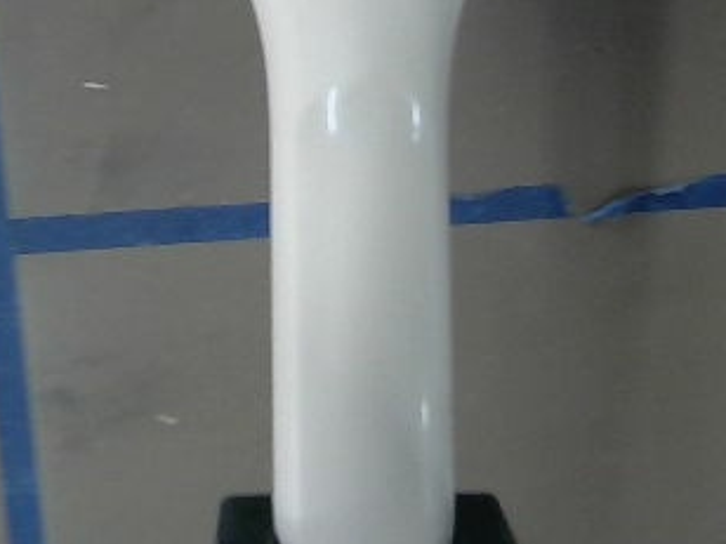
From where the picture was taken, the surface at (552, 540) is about thirty-four centimetres away.
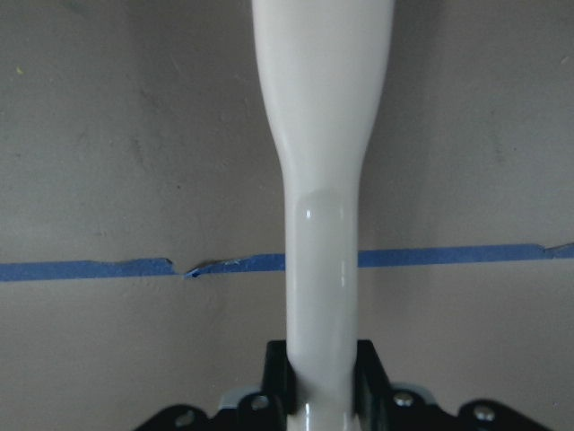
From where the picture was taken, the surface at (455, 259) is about twenty-two centimetres away.
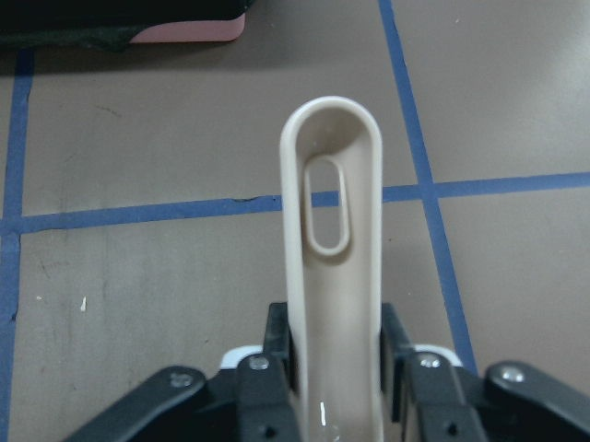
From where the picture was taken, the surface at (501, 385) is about ten centimetres away.
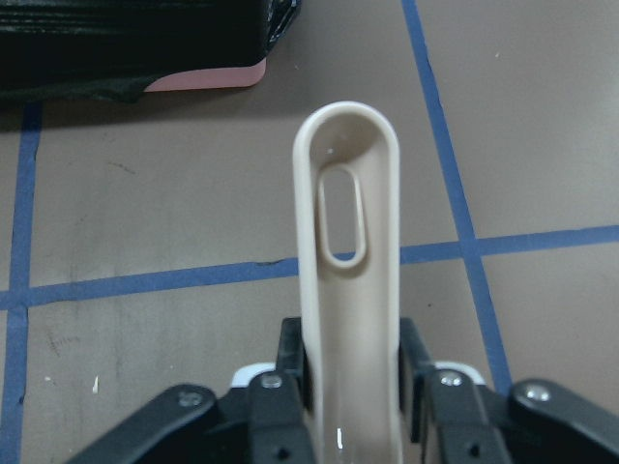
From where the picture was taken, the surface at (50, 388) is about twenty-two centimetres away.
